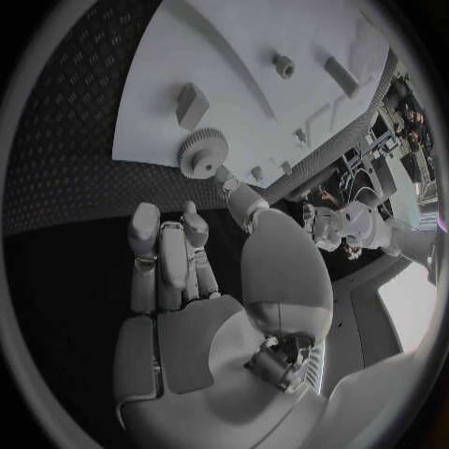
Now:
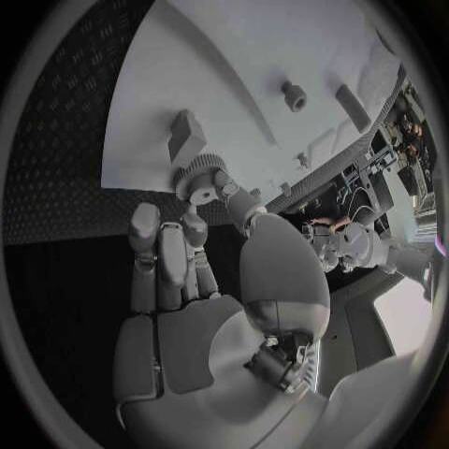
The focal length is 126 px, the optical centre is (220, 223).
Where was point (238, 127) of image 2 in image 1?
[238, 100]
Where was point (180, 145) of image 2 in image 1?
[187, 108]
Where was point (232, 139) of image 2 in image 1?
[232, 112]
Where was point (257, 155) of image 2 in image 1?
[256, 129]
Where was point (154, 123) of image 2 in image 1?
[163, 95]
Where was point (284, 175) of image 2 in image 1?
[284, 153]
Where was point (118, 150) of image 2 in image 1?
[129, 121]
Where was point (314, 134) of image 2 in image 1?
[310, 109]
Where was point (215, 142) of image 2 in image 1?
[217, 114]
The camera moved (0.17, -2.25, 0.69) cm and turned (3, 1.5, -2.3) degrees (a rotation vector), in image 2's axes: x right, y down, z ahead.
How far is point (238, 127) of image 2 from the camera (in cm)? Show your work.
Same point in image 1: (238, 100)
Lens distortion: too large to triangulate
Depth by eye ≈ 9.8 cm
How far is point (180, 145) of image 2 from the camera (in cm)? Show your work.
Same point in image 1: (187, 108)
Lens distortion: too large to triangulate
Depth by eye ≈ 6.5 cm
